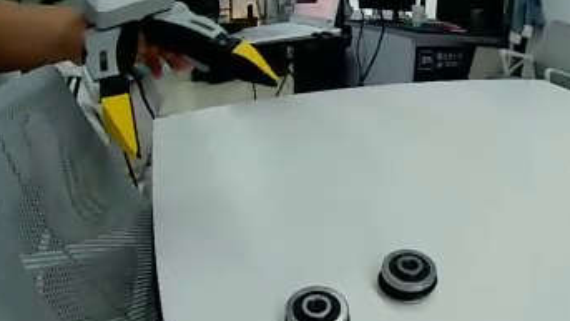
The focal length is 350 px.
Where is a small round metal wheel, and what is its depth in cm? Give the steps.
Position in the image: (407, 273)
Opposite edges: (379, 276), (436, 276)
Size in pixels = 436 - 379 = 57 px
Physical size ≈ 4.2 cm
Depth = focal length * physical size / size in pixels = 350 * 4.2 / 57 = 25.8 cm
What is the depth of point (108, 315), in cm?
20.7
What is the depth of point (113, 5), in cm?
20.6
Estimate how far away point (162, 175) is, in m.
0.403
